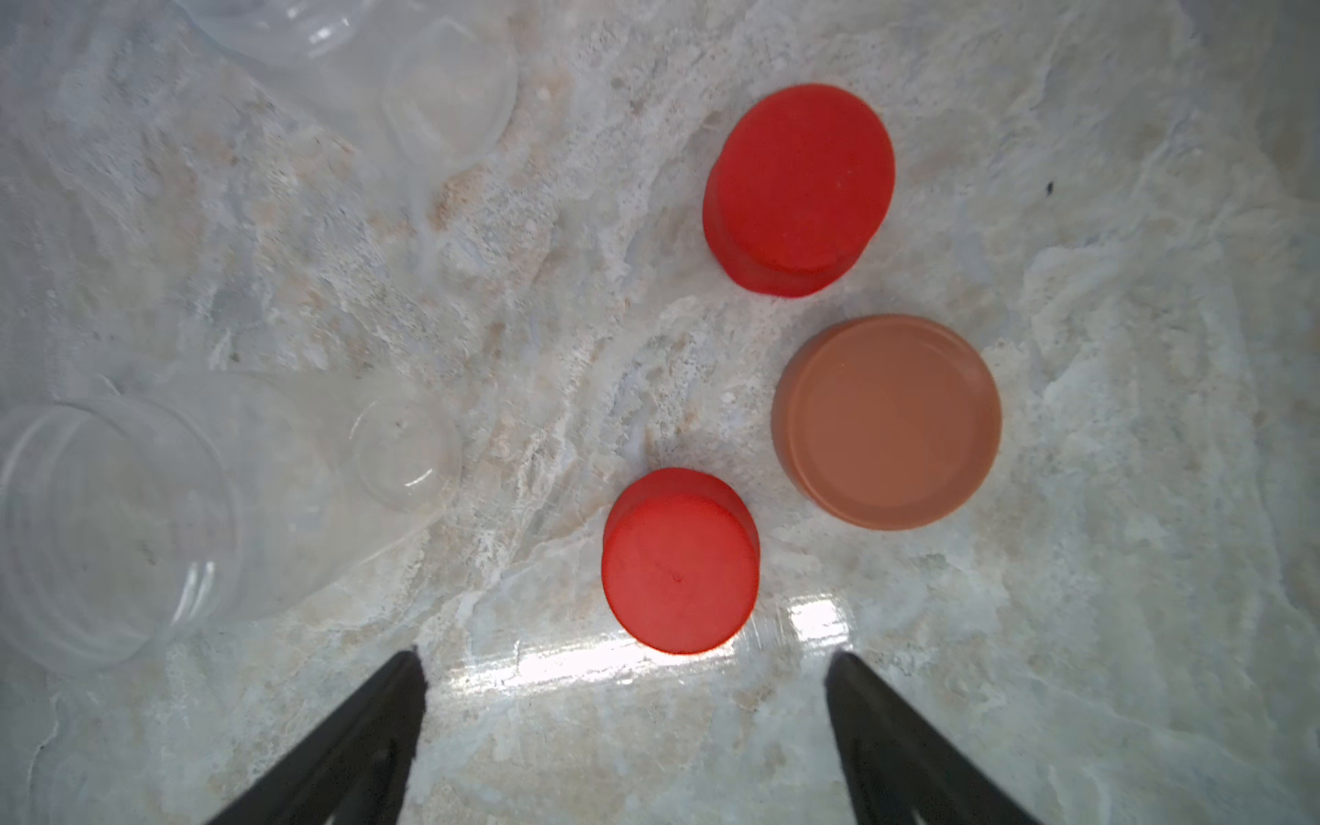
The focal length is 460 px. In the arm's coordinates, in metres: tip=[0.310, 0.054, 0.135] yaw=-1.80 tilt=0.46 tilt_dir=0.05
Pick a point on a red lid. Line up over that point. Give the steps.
Red lid: at (679, 564)
Where the gripper would land: (663, 547)
Gap right in the picture ~ 0.007 m
Gap up in the picture ~ -0.007 m
Picture right, in the arm's axes = (cos(yaw), sin(yaw)) = (cos(-1.80), sin(-1.80)) = (-0.227, -0.974)
Picture up, in the arm's axes = (-sin(yaw), cos(yaw)) = (0.974, -0.227)
Move = gap right * picture right + gap up * picture up = 0.007 * (-0.227, -0.974) + (-0.007) * (0.974, -0.227) = (-0.008, -0.005) m
Target = tip + move = (0.310, 0.054) + (-0.008, -0.005) = (0.302, 0.049) m
Length of the move = sqrt((-0.008)**2 + (-0.005)**2) = 0.009 m
Lined up before moving (within 0.02 m)? 0.009 < 0.02, so yes
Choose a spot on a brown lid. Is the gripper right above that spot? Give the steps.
Brown lid: at (885, 421)
Where the gripper would land: (663, 547)
Gap right in the picture ~ 0.087 m
Gap up in the picture ~ 0.046 m
Picture right, in the arm's axes = (cos(yaw), sin(yaw)) = (cos(-1.80), sin(-1.80)) = (-0.227, -0.974)
Picture up, in the arm's axes = (-sin(yaw), cos(yaw)) = (0.974, -0.227)
Move = gap right * picture right + gap up * picture up = 0.087 * (-0.227, -0.974) + 0.046 * (0.974, -0.227) = (0.025, -0.095) m
Target = tip + move = (0.310, 0.054) + (0.025, -0.095) = (0.335, -0.041) m
Length of the move = sqrt(0.025**2 + (-0.095)**2) = 0.098 m
Lined up (within 0.02 m)? 0.098 >= 0.02, so no
